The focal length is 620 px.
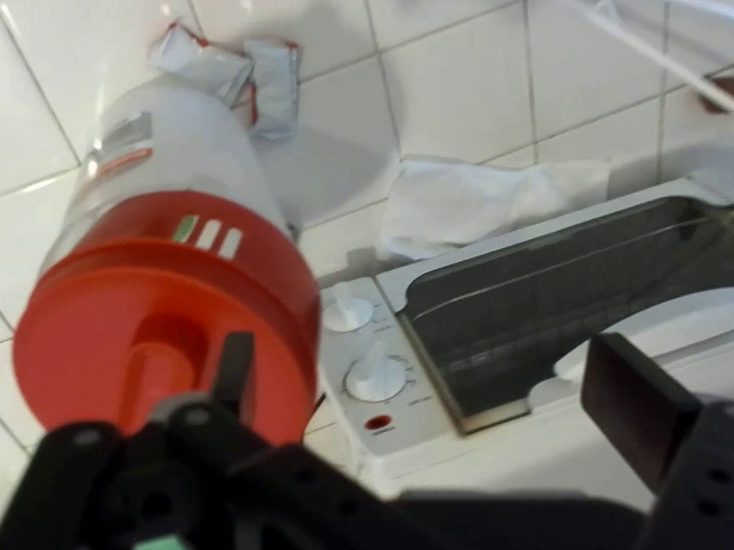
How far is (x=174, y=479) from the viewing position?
0.109 m

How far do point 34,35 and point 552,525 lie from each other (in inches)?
16.29

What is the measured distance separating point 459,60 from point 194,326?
34.8 cm

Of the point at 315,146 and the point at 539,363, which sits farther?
the point at 315,146

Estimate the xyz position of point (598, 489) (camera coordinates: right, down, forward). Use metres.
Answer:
(0.155, 0.145, 0.431)

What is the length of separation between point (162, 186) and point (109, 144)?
0.104m

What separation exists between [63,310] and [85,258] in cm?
1.7

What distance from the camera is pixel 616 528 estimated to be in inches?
3.63

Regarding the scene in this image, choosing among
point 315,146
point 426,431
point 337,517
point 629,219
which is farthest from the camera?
point 629,219

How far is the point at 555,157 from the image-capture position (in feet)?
1.749

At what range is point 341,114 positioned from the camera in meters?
0.457

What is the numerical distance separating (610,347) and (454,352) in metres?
0.289

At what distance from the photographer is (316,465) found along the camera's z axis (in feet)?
0.305

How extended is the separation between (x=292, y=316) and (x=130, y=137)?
0.545 feet

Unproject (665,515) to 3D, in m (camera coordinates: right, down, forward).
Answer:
(0.039, 0.032, 0.085)

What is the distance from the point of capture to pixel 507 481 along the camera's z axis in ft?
1.307

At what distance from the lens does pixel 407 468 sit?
1.218 ft

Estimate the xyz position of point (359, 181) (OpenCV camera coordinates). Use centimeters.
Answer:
(-0.6, -7.4, 49.0)

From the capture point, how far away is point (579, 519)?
3.70 inches

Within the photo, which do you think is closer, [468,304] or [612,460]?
[612,460]

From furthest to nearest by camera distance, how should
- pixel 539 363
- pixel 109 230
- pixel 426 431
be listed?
pixel 539 363, pixel 426 431, pixel 109 230

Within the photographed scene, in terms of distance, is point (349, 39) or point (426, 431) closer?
point (426, 431)

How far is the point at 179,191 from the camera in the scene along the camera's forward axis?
22.7 cm
